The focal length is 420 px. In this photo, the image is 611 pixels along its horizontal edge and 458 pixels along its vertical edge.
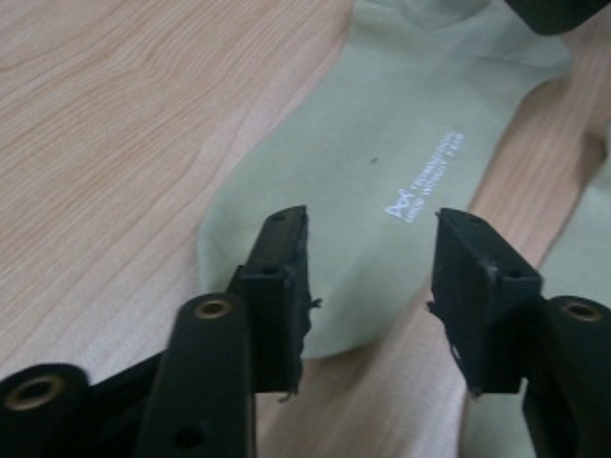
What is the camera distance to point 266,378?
0.078 m

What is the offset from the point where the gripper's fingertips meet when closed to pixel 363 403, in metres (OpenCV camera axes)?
(0.000, 0.045, 0.010)

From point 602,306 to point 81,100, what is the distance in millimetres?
187

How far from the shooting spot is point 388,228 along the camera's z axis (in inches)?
5.79

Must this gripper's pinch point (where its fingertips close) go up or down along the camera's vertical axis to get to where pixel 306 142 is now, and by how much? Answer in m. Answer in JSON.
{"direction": "up", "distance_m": 0.042}

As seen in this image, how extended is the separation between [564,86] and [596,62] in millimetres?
25

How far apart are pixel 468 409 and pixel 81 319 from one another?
12.3 cm

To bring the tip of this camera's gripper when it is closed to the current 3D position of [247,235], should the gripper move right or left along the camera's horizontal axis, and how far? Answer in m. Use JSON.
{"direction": "left", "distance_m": 0.036}

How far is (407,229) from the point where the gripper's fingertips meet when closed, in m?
0.040

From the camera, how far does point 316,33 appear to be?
0.615 ft

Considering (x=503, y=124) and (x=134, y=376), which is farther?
(x=503, y=124)

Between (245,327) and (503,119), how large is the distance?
14.8 centimetres

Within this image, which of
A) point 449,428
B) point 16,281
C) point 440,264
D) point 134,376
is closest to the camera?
point 134,376

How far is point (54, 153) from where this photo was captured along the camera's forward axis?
16.2cm

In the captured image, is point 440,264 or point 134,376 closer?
point 134,376

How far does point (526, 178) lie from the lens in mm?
155

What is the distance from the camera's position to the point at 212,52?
18.3 cm

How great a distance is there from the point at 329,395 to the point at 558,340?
78 millimetres

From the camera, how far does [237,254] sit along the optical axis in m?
0.130

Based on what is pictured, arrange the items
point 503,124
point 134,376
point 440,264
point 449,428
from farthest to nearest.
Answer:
point 503,124 → point 449,428 → point 440,264 → point 134,376

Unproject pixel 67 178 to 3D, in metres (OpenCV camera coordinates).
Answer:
(-0.087, -0.019, 0.157)

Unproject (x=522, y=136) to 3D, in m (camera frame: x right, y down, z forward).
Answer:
(0.089, -0.038, 0.163)

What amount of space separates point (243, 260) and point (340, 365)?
0.145 ft

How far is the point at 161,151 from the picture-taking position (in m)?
0.161

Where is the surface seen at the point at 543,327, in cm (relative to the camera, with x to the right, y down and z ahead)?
(4.0, 1.7, 6.7)

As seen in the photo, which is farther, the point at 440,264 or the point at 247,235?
the point at 247,235

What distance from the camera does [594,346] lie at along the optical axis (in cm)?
5.8
